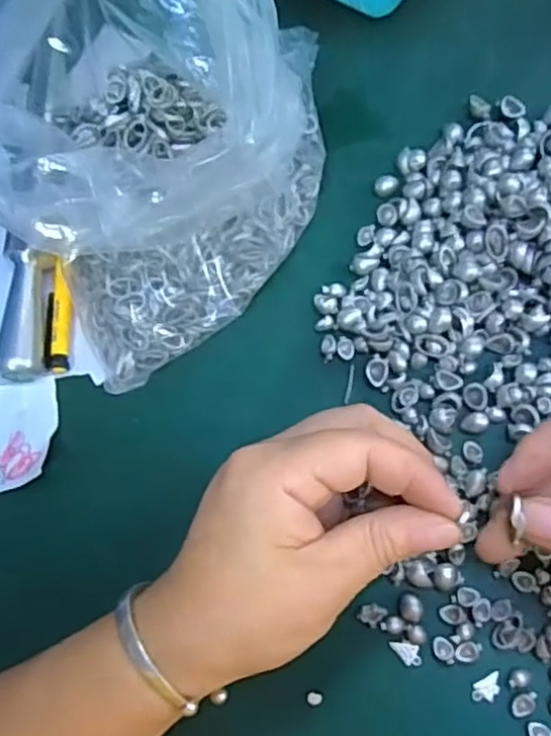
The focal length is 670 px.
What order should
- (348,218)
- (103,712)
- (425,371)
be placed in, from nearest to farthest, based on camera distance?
(103,712) → (425,371) → (348,218)

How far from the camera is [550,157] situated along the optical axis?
0.318 metres

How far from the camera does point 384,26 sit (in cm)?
37.3

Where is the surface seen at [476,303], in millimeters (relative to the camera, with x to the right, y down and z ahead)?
(92, -28, 308)

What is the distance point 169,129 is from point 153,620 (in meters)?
0.221

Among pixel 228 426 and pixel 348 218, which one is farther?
pixel 348 218

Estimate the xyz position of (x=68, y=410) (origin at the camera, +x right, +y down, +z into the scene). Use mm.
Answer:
(-98, 21, 323)

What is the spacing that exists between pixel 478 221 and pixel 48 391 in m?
0.217

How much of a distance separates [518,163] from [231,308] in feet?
0.494

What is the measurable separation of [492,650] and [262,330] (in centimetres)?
17.2

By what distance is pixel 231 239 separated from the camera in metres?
0.320

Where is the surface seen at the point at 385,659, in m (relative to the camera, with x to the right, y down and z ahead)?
(0.046, 0.121, 0.268)

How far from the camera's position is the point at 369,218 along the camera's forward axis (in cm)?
33.7

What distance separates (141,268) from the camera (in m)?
0.318

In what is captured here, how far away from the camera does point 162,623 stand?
0.713ft

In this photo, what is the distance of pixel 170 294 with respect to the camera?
12.46 inches

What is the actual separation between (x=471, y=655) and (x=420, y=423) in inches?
3.90

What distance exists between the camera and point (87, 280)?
331 millimetres

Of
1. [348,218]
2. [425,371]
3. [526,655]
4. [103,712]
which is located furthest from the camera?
[348,218]

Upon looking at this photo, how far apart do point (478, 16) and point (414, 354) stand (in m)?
0.193

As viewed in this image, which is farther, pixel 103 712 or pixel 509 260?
pixel 509 260

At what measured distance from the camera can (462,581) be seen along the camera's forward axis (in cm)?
27.2

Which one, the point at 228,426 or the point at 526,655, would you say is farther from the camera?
the point at 228,426
